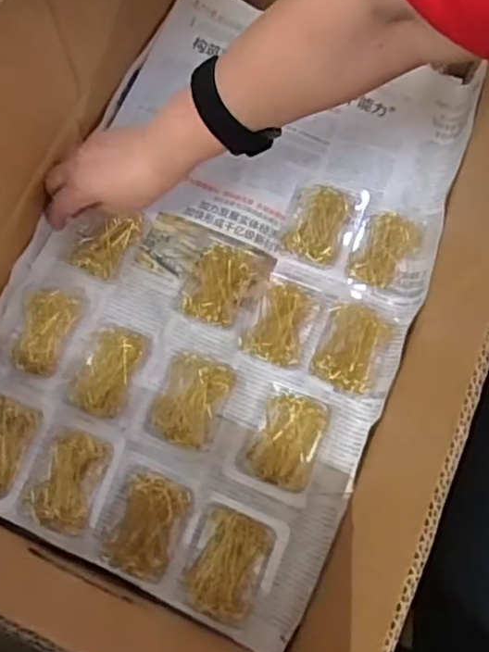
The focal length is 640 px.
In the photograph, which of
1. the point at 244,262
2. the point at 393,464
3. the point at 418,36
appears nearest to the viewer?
the point at 418,36

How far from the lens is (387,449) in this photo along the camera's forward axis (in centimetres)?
48.1

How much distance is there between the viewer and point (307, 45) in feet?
1.155

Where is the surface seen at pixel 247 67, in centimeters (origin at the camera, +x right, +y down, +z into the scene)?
(0.2, -15.8, 37.3)

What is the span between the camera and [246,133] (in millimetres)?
441

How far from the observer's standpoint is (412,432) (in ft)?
1.577

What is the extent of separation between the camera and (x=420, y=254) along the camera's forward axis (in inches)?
23.17

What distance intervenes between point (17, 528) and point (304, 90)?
0.397 metres

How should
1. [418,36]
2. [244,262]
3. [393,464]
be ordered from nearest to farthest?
[418,36], [393,464], [244,262]

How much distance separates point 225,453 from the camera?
544 millimetres

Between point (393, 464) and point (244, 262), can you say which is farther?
point (244, 262)

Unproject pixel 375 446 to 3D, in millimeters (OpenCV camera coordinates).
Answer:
(94, 84, 489)

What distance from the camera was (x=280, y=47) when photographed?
1.162ft

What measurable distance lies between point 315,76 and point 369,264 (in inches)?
9.43

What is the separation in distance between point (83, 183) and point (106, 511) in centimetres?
26.3

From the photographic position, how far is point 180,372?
559mm

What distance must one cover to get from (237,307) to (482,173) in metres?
0.234

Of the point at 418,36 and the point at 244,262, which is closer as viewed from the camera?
the point at 418,36

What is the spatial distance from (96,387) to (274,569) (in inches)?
7.84

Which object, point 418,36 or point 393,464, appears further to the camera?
point 393,464

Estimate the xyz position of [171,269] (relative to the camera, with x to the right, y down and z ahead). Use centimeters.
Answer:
(-6.9, -5.5, 59.2)

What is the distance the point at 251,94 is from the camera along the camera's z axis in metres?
0.390

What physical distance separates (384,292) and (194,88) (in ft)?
0.849
